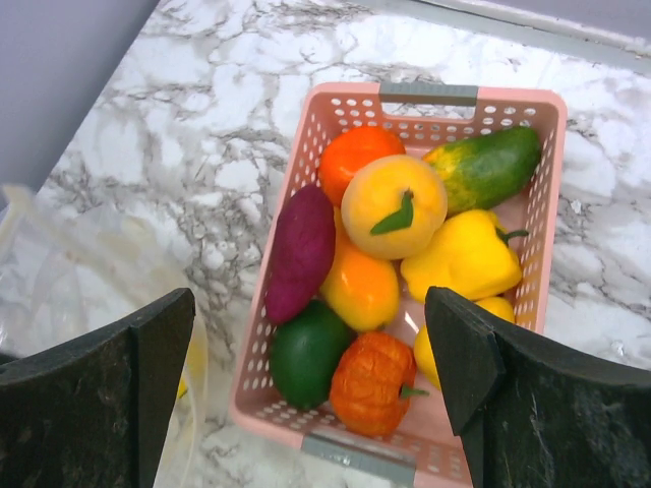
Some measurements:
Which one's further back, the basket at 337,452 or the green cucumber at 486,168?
The green cucumber, by depth.
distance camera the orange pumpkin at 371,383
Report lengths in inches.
It's roughly 11.4 inches from the lens.
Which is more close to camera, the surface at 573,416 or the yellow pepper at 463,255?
The surface at 573,416.
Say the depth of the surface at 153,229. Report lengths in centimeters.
Somewhere near 46.8 centimeters.
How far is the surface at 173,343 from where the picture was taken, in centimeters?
Roughly 12.8 centimeters from the viewpoint.
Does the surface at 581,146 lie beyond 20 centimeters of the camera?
Yes.
